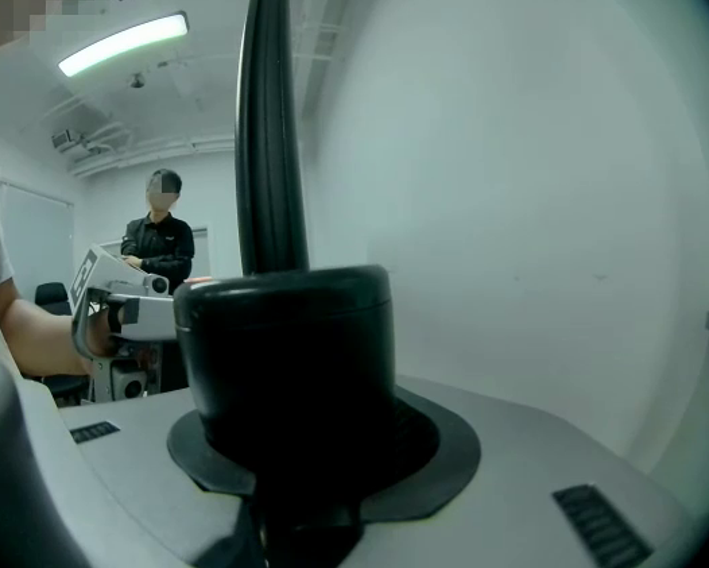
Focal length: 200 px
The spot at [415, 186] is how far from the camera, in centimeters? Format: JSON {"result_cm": 86.5}
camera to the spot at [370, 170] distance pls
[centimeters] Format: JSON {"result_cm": 120.4}
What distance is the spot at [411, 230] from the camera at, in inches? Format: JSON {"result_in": 37.1}
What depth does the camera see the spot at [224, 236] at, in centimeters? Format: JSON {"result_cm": 228.1}
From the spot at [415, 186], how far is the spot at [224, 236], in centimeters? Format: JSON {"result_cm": 244.2}
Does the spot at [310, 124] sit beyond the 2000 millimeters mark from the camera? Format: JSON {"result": true}
